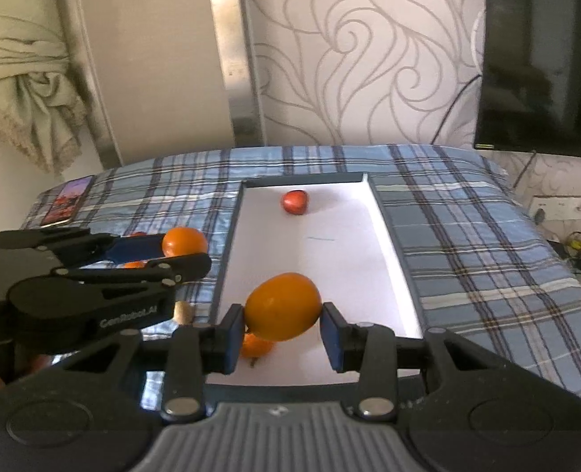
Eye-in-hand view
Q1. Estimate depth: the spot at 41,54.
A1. roughly 431 mm

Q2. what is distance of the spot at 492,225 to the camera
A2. roughly 388 mm

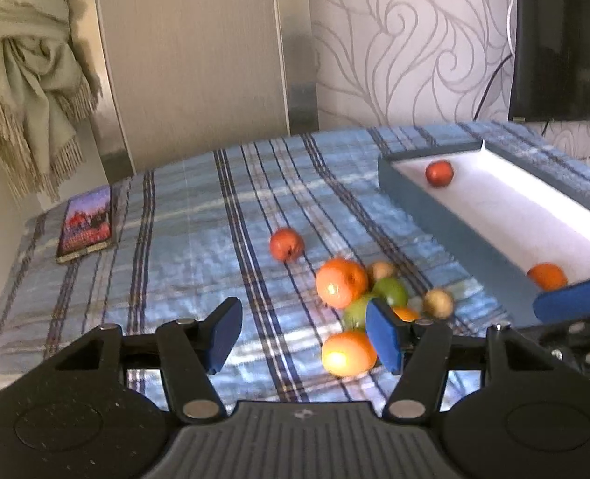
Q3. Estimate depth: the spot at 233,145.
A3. roughly 586 mm

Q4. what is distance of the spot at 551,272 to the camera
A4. roughly 207 mm

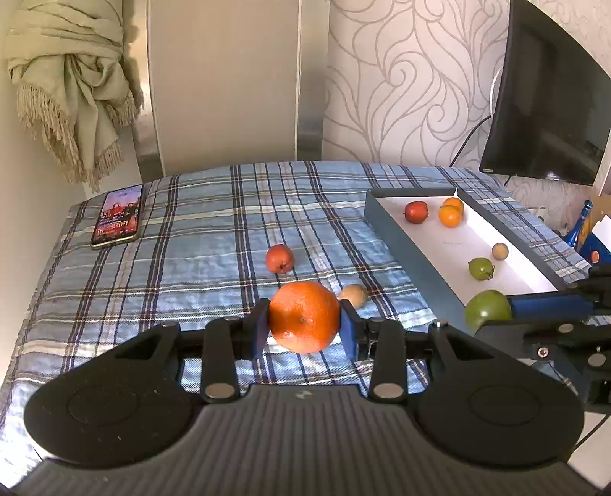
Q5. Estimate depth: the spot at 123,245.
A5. roughly 326 mm

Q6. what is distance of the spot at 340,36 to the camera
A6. roughly 485 mm

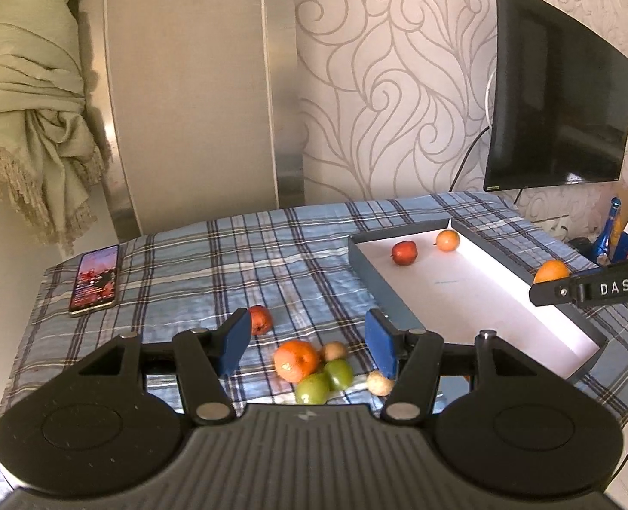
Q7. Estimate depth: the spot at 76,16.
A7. roughly 320 mm

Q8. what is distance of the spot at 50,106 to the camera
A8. roughly 329 mm

